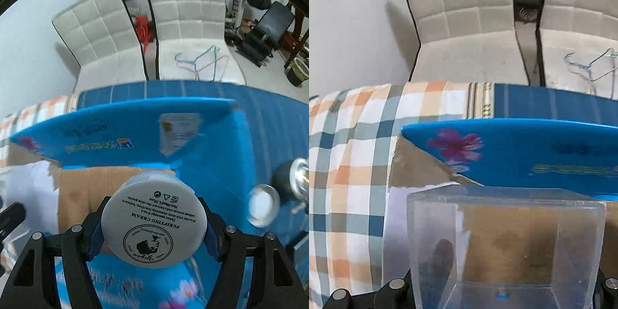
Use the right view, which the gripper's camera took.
Who is nearer to the camera, the open blue cardboard box @ <570, 158> or the checked cloth @ <330, 158>? Tell me briefly. Answer: The open blue cardboard box, it seems.
whats closer to the camera the spot at <513, 169> or the spot at <424, 216>
Answer in a sentence. Answer: The spot at <424, 216> is closest.
Guess how far the spot at <609, 187> is from the lens. I need it in mm. Answer in a sentence. Answer: It's roughly 194 mm from the lens.
Where along the depth axis is the spot at <337, 242>, counting from the camera in mm? Tell me briefly. Answer: Maybe 264 mm.
Measure how far the checked cloth @ <330, 158> and the open blue cardboard box @ <570, 158> are from each other. I need it in mm. Tell me briefly. Answer: Close to 359 mm.
Estimate the camera's range to the spot at <339, 197>. I need it in mm. Tell me briefly. Answer: Estimated at 287 mm.
The spot at <510, 86> and the spot at <398, 282>: which is further from the camera? Answer in a sentence. Answer: The spot at <510, 86> sits farther back.
Q: distance between the spot at <398, 282> and the spot at <513, 169> in mm? Tell me briefly. Answer: Roughly 147 mm.
